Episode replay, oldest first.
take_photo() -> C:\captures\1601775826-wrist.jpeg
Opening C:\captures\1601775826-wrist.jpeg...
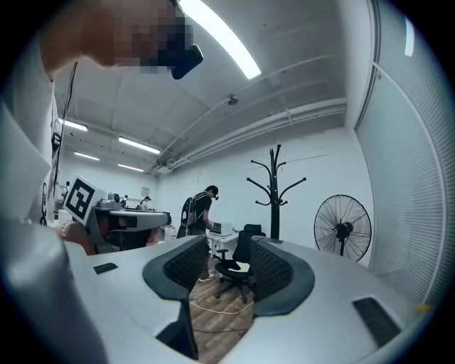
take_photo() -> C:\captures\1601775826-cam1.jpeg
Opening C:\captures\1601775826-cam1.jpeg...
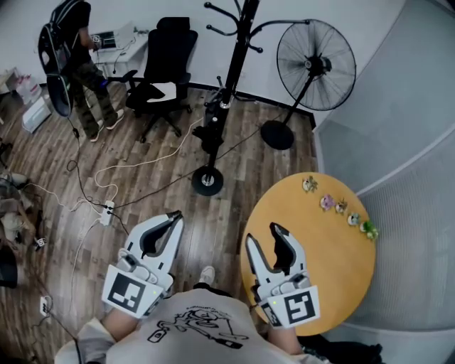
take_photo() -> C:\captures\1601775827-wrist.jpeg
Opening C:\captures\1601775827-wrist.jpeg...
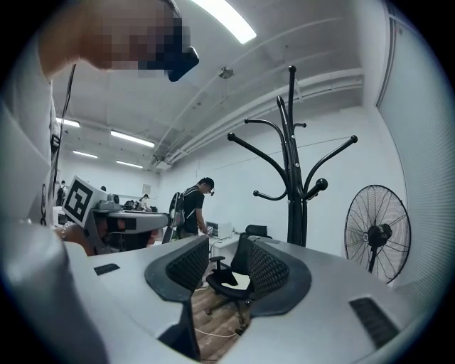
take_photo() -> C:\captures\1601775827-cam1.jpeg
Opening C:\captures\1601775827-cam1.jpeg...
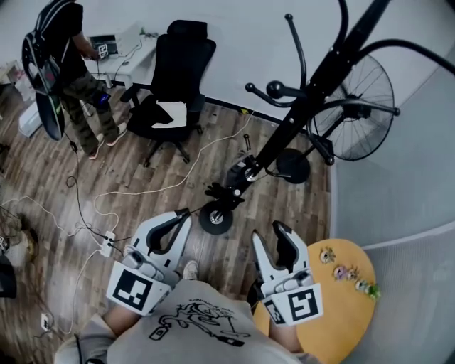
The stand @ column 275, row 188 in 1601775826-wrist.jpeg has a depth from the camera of 2.1 ft.
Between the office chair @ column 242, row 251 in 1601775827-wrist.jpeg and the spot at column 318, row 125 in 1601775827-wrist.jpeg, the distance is 7.1 ft.
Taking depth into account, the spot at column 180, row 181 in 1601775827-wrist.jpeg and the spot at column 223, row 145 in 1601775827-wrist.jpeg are 7.4 ft apart.
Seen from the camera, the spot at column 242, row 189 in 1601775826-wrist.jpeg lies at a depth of 7.6 ft.
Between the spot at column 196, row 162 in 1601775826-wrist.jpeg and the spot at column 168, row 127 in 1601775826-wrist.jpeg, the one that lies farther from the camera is the spot at column 196, row 162 in 1601775826-wrist.jpeg.
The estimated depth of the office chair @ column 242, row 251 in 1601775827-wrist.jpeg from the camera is 4.5 ft.
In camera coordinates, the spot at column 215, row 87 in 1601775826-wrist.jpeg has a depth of 6.0 ft.
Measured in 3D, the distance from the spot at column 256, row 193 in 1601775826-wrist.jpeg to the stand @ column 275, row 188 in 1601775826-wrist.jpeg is 4.8 ft.
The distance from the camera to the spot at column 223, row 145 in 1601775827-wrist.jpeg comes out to 8.1 ft.
